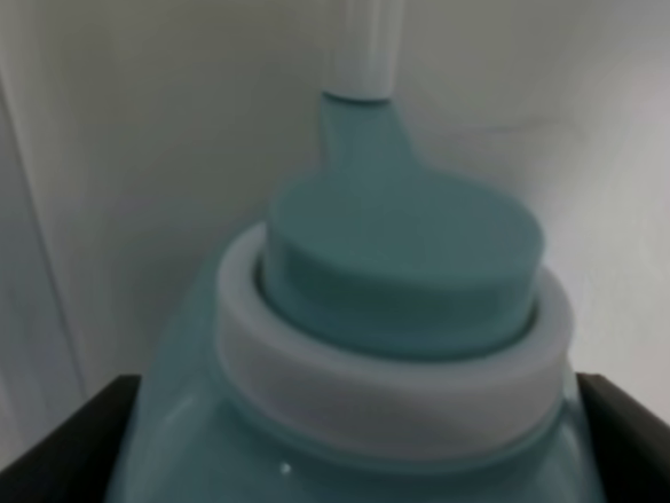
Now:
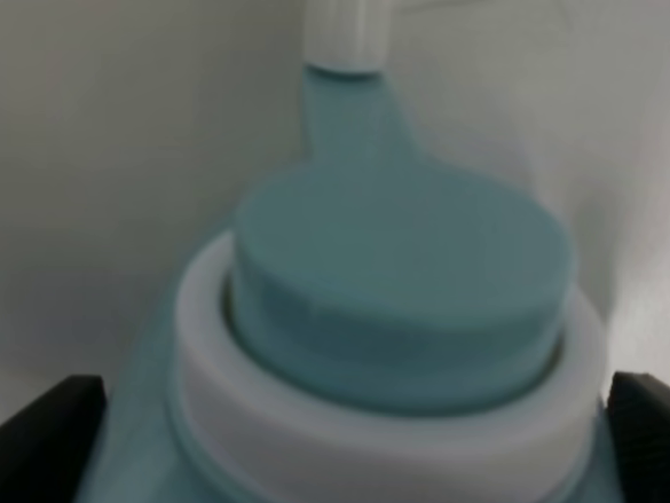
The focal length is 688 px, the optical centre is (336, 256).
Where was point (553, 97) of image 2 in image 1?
[572, 197]
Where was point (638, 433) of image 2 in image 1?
on the gripper
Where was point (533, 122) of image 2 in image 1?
[556, 214]
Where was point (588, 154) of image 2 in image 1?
[597, 239]
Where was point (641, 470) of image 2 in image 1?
on the gripper
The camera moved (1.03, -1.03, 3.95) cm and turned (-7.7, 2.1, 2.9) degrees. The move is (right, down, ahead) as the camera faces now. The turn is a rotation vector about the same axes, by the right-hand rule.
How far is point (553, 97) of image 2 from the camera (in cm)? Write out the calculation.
Same point in image 1: (572, 197)
Lens distortion: small
With the camera's turn undone = (572, 197) rotated by (7.7, -2.1, -2.9) degrees = (543, 92)
Disparity in x = 543 − 553 = -10 px
Pixels from centre = 543 − 336 = 207 px
Depth = (focal length × move right − pixels from centre × move ahead) / disparity = (688 × 1.03 − 207 × 3.95) / (-10) = (708.64 − 817.65) / (-10) = -109.01 / (-10) = 10.9 cm
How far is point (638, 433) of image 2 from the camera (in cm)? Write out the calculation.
Same point in image 1: it moves with the camera, so can't triangulate
Depth ≈ 10.8 cm
